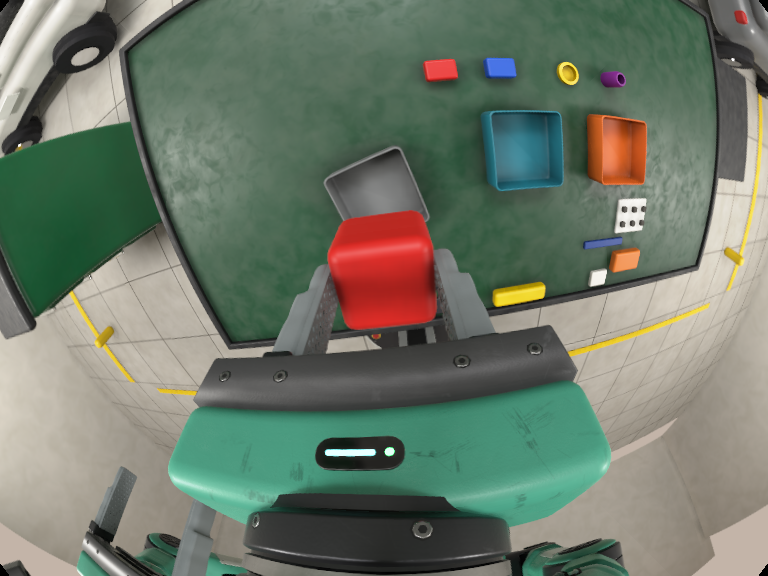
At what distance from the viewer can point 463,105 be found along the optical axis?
15.09 inches

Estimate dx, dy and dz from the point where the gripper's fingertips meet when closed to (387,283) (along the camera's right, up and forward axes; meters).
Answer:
(0.002, -0.007, -0.017)

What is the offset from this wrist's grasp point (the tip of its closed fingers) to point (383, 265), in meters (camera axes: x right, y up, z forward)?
(-0.001, 0.002, -0.022)

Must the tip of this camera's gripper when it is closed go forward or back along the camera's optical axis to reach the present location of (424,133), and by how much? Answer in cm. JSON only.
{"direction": "forward", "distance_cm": 24.8}

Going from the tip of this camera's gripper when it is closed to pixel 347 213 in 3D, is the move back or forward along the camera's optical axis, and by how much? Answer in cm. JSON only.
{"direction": "forward", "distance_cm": 31.0}

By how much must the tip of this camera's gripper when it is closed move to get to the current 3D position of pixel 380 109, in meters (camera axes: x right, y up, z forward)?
(-0.006, 0.274, 0.228)

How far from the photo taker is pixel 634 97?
0.321 m

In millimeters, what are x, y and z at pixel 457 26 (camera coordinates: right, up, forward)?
(117, 417, 307)

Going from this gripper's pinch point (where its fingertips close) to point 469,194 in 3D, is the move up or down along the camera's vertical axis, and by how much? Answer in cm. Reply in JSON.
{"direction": "up", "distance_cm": 15.4}

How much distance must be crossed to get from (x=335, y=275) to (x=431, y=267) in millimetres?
50

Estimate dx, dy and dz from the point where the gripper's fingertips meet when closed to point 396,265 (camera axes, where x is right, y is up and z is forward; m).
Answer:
(0.006, 0.002, -0.023)

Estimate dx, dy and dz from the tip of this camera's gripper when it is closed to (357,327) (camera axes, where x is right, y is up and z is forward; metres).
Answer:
(-0.016, -0.033, 0.000)

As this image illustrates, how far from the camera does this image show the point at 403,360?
0.243 feet

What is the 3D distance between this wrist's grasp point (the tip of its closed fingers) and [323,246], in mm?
383

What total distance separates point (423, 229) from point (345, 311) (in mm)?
63

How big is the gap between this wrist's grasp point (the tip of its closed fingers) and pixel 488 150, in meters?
0.357

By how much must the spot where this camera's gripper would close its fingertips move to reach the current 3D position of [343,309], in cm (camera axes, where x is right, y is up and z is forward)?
(-2.3, -2.2, -0.5)

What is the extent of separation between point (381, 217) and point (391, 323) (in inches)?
2.53

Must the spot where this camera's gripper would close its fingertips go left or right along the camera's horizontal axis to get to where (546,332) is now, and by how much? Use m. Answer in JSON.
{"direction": "right", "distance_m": 0.046}

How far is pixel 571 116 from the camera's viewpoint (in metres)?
0.371
